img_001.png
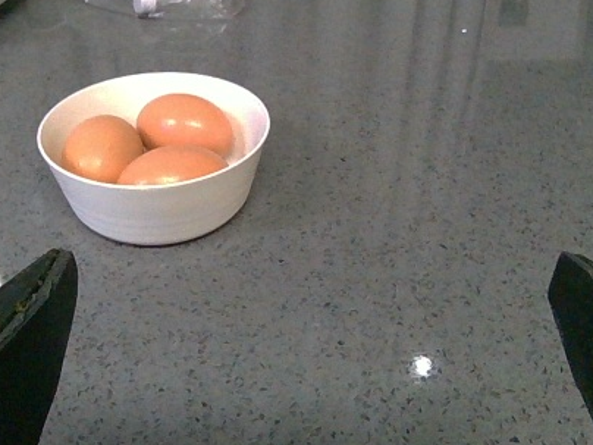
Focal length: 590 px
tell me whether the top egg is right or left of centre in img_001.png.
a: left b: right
a: left
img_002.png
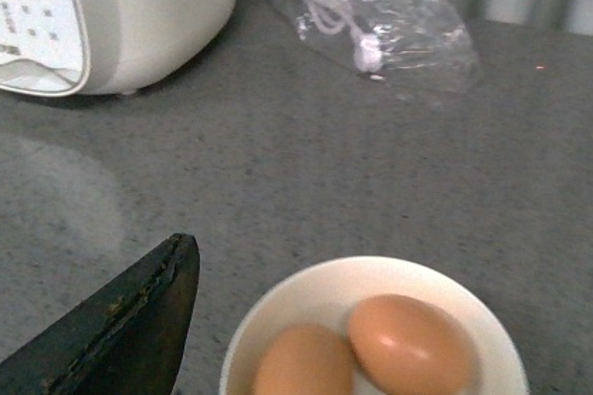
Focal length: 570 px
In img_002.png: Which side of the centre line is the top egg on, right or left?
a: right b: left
a: right
